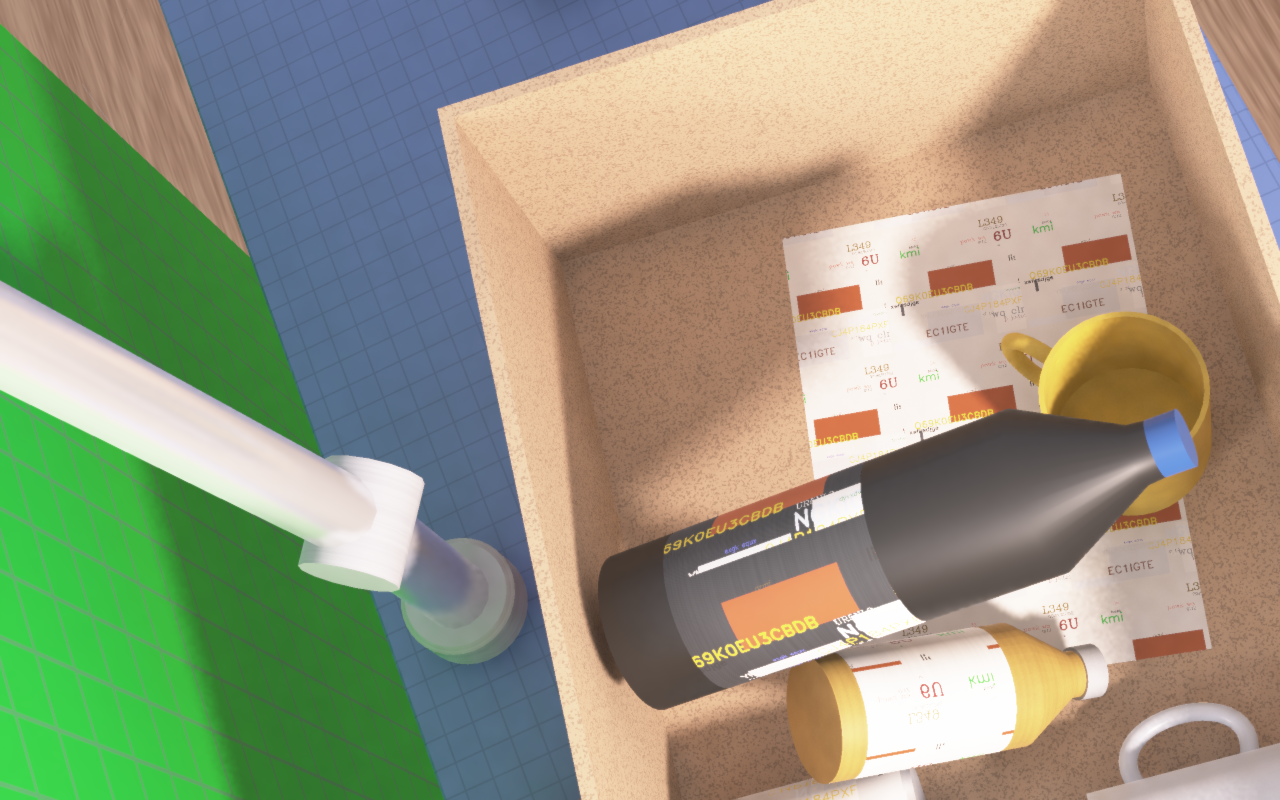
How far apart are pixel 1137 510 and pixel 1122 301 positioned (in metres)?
0.133

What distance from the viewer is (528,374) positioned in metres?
1.248

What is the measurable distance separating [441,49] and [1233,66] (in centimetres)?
85.6

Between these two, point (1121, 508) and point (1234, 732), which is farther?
point (1234, 732)

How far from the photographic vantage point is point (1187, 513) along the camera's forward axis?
4.282 feet

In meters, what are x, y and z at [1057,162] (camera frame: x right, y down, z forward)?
(0.256, -0.145, 1.393)

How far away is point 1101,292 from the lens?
135.9 centimetres

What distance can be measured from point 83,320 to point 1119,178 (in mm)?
676

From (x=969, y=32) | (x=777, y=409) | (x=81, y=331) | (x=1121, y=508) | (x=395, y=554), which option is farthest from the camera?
(x=777, y=409)

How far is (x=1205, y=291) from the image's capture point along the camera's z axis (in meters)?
1.344

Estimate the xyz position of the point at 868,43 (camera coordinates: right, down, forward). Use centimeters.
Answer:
(12.8, -20.0, 127.7)

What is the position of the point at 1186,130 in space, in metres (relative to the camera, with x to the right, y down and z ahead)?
(0.308, -0.152, 1.283)

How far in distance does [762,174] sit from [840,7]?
0.184 m

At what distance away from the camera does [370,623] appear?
1866 mm

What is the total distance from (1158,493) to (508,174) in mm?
415

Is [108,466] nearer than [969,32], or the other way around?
[969,32]

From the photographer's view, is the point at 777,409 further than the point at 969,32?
Yes

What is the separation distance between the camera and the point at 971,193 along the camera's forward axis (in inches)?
55.11

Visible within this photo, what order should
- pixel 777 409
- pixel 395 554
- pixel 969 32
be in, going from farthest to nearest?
pixel 777 409 > pixel 969 32 > pixel 395 554

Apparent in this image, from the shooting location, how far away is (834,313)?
1.396 metres

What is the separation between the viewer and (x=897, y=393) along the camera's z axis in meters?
1.370

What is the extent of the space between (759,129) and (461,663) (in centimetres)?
36.8

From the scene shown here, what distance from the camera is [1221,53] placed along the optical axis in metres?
2.064
